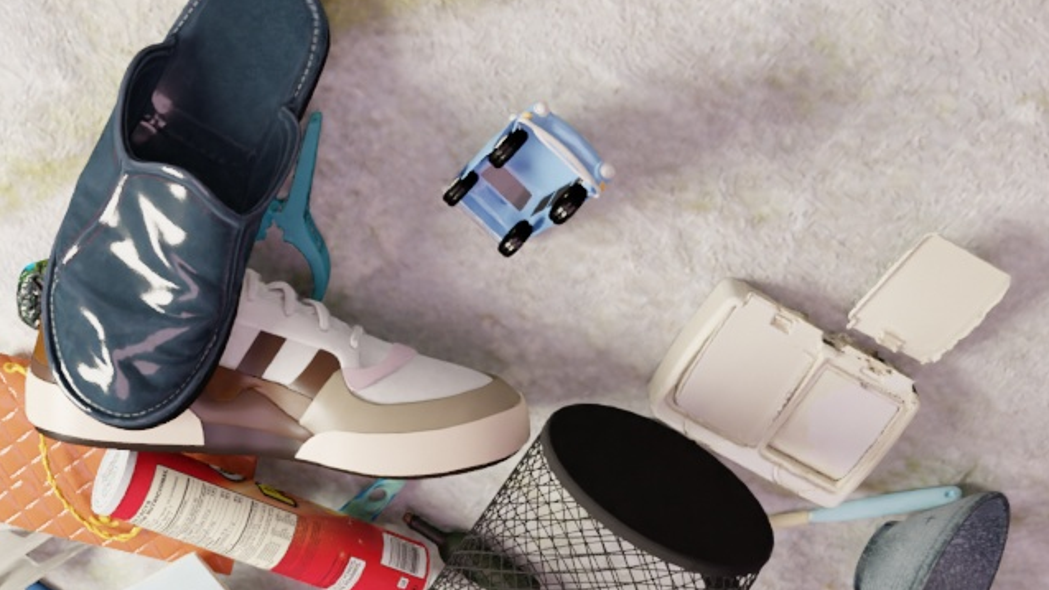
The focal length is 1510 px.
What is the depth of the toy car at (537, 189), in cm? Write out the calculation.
Edges: (579, 132), (485, 229)
True size across the view ≈ 7.3 cm
Size in pixels = √((579 − 485)² + (229 − 132)²) = 135 px
Distance from the camera = focal length × true size ÷ size in pixels = 1510 × 7.3 ÷ 135 = 81.7 cm
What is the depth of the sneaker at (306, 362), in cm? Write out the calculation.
Edges: (36, 353), (529, 410)
True size across the view ≈ 28.8 cm
Size in pixels = √((529 − 36)² + (410 − 353)²) = 496 px
Distance from the camera = focal length × true size ÷ size in pixels = 1510 × 28.8 ÷ 496 = 87.7 cm
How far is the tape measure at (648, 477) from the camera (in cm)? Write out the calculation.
Edges: (589, 484), (706, 484)
True size across the view ≈ 7.4 cm
Size in pixels = 706 − 589 = 117 px
Distance from the camera = focal length × true size ÷ size in pixels = 1510 × 7.4 ÷ 117 = 95.5 cm
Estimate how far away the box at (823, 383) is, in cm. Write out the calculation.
Edges: (937, 235), (758, 478)
True size across the view ≈ 17.9 cm
Size in pixels = √((937 − 758)² + (478 − 235)²) = 302 px
Distance from the camera = focal length × true size ÷ size in pixels = 1510 × 17.9 ÷ 302 = 89.5 cm
